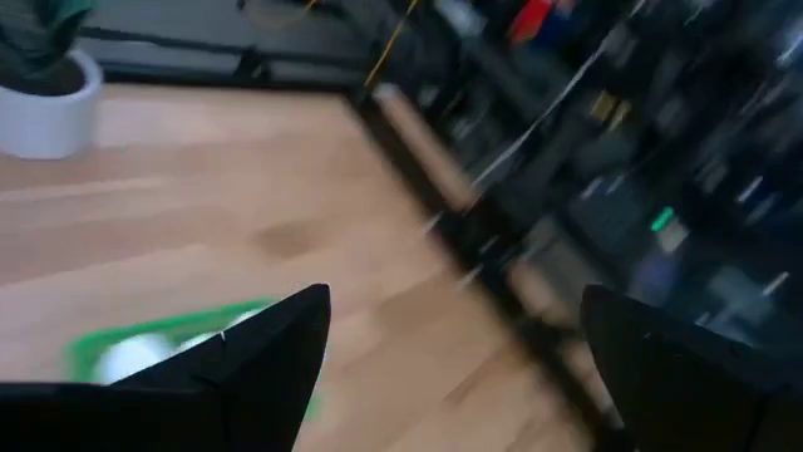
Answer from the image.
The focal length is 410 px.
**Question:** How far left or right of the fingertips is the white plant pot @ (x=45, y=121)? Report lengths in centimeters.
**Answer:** 33.2 left

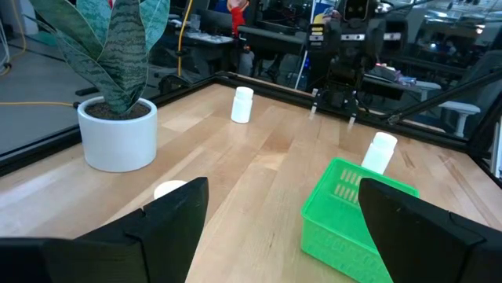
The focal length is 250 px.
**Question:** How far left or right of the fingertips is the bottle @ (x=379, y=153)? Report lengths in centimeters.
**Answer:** 20.6 right

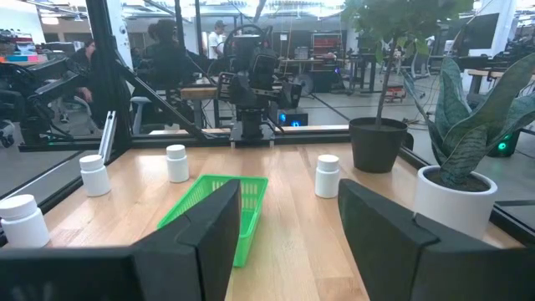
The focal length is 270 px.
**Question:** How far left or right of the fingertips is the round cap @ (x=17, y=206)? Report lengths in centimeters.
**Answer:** 33.1 left

